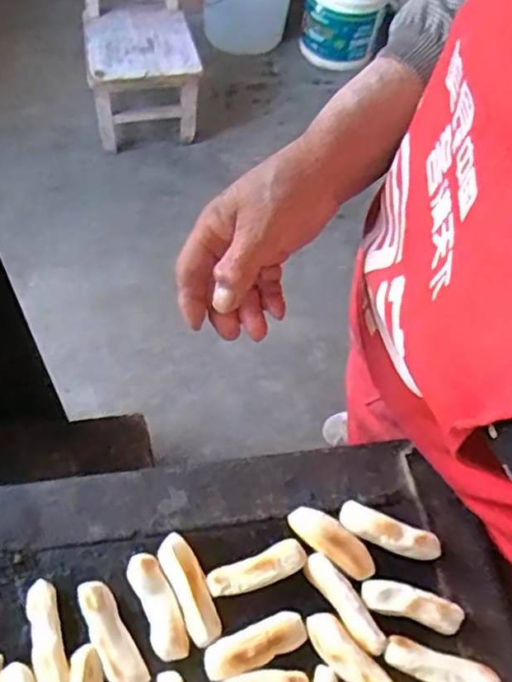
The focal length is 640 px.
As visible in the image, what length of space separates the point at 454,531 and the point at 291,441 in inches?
34.31

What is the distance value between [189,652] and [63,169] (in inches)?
58.68

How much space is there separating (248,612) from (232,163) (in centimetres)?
149.4

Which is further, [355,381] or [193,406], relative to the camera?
[193,406]

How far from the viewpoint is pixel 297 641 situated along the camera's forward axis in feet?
1.369

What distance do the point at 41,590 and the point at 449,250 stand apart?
0.330 metres

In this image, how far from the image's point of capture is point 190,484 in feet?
1.570

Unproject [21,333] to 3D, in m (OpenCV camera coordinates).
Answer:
(-0.348, -0.010, 0.923)

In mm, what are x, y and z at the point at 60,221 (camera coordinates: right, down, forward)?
(-494, -300, 1578)

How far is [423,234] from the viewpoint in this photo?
334mm

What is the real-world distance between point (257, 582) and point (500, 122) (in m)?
0.317

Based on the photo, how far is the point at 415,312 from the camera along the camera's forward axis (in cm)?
33.0

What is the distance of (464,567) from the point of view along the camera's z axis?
0.467 metres

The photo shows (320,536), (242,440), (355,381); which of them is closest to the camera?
(320,536)

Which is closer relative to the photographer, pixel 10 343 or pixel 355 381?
pixel 355 381

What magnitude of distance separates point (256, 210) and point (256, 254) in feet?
0.090

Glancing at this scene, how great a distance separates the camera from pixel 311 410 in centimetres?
137.3

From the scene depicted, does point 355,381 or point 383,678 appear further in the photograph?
point 355,381

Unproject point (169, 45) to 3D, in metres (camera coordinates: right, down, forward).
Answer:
(-0.217, -0.735, 1.566)

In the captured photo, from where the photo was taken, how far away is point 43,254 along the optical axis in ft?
4.963

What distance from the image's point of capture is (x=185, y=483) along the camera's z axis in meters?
0.479

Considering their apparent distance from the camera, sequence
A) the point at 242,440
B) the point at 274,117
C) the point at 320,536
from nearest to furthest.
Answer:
the point at 320,536 → the point at 242,440 → the point at 274,117

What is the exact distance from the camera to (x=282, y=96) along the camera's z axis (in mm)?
1879
